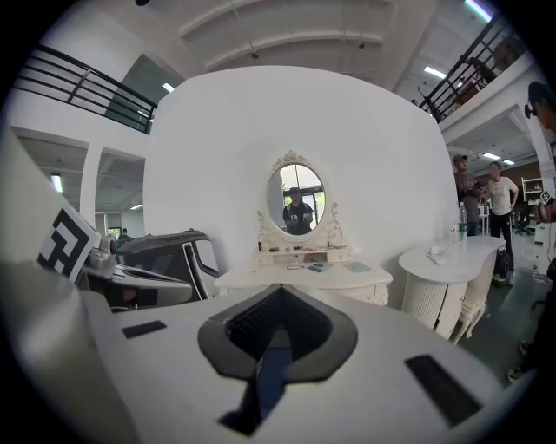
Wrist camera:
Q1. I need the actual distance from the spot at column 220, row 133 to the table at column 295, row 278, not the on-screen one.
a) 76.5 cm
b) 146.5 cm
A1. b)

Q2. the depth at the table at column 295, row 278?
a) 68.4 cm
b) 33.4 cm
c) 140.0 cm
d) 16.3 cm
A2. a)

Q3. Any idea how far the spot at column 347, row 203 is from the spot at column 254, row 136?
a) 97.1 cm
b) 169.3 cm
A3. a)

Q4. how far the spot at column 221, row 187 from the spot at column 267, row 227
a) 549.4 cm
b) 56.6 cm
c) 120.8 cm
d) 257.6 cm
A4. b)

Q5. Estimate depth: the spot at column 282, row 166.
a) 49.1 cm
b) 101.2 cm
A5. b)

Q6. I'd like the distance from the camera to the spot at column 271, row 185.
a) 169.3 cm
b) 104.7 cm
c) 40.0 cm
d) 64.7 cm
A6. b)

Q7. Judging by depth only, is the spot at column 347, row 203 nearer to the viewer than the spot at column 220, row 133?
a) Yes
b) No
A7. a)

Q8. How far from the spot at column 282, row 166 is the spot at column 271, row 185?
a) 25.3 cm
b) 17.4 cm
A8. b)

